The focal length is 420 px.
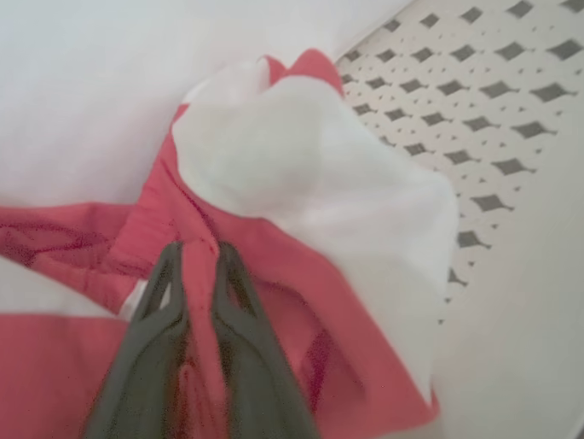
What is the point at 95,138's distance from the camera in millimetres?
134

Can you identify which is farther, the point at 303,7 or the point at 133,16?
the point at 303,7

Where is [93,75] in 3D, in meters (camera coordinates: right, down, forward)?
(-0.063, -0.046, 0.124)

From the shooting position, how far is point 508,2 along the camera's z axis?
0.498ft

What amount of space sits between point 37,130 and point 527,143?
15.6cm

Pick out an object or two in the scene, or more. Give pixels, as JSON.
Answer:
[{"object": "red clothing", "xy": [325, 293]}]

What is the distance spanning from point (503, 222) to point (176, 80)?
0.12 meters

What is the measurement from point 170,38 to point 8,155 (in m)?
0.07

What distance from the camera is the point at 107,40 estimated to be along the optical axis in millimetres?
122

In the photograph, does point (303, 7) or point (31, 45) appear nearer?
point (31, 45)

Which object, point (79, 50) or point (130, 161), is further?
point (130, 161)

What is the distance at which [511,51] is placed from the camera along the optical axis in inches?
6.09

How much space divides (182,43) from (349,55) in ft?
0.28

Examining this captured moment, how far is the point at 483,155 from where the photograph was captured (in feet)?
0.50

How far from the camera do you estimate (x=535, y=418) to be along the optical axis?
113mm

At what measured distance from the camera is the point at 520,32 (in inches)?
6.01

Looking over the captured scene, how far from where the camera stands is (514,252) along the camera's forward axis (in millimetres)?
134

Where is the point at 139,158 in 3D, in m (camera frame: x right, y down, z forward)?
(-0.056, -0.023, 0.147)
